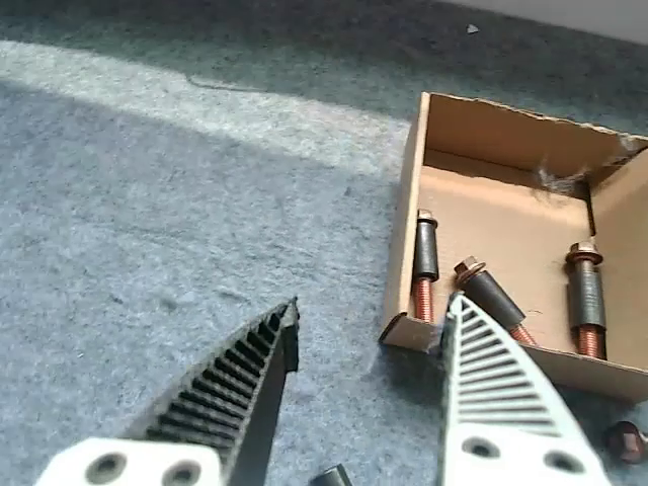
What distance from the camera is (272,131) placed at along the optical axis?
0.326 metres

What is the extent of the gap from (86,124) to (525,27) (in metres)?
0.370

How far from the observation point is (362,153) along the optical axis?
323mm

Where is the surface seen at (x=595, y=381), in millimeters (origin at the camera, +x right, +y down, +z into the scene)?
(139, 71, 235)

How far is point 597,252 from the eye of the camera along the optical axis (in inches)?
10.88

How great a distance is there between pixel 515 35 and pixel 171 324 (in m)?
0.368

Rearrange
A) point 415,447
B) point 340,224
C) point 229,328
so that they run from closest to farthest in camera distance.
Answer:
point 415,447
point 229,328
point 340,224

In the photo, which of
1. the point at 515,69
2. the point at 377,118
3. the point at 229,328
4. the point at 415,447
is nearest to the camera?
the point at 415,447

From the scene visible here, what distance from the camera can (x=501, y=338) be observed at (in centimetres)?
10.7

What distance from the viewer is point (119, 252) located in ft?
0.888

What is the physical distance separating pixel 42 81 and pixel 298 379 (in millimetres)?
281

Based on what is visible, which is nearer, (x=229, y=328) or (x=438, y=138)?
(x=229, y=328)

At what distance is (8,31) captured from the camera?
351 millimetres

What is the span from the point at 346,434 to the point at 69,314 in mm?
163

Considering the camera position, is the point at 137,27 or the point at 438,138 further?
the point at 137,27

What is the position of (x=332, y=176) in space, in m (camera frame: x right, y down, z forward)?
(0.006, -0.045, 0.311)

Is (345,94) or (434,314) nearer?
(434,314)

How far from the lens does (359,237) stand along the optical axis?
0.290 metres

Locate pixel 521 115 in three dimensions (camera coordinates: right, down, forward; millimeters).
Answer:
(122, -78, 284)

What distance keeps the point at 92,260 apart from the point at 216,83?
15.9 centimetres

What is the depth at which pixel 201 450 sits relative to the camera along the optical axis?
7.5 cm

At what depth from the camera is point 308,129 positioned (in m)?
0.329

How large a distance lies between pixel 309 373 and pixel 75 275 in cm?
14.4
